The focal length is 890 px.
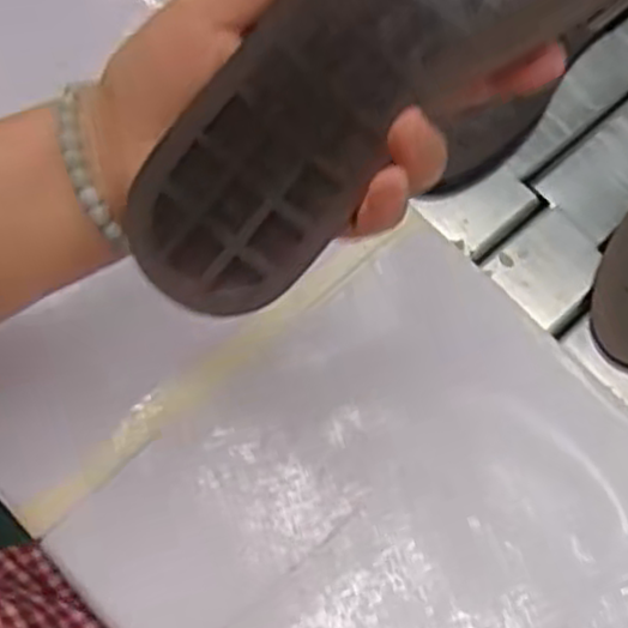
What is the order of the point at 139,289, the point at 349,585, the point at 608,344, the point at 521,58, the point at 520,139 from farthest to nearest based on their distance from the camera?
the point at 520,139, the point at 608,344, the point at 139,289, the point at 349,585, the point at 521,58

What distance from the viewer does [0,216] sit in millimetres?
351

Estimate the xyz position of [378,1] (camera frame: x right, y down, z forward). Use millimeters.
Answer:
(23, -106, 309)

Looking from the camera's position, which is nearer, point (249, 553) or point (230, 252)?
point (230, 252)

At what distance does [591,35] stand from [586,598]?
0.37m

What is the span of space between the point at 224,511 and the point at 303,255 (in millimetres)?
150

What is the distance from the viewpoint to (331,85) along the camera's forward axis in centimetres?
31.2

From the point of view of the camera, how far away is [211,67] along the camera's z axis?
0.32m

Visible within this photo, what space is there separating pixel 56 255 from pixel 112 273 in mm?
91

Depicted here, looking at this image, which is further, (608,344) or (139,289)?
(608,344)

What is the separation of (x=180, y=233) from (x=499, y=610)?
0.22 metres

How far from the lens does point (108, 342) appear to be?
0.45 meters

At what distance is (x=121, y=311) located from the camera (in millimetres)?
447

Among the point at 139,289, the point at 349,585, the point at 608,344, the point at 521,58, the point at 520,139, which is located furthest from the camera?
the point at 520,139

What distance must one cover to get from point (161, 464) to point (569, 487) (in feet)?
0.63

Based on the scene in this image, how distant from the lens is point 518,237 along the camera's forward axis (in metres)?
0.52

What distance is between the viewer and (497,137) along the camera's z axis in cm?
53.0

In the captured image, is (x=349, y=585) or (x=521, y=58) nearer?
(x=521, y=58)

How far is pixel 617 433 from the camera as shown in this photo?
0.43 metres

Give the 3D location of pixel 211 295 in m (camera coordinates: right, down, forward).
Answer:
(-0.035, -0.006, 0.320)

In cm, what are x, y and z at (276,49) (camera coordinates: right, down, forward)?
(-1.2, -8.9, 31.1)

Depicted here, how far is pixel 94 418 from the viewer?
0.44 meters

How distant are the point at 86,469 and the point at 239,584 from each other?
9.1 centimetres
